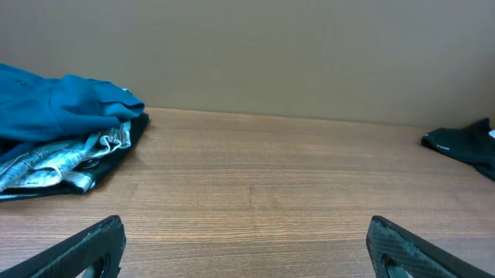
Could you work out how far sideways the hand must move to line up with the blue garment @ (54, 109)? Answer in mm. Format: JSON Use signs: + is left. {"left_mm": 254}
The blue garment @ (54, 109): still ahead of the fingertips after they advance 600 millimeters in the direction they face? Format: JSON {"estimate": false}
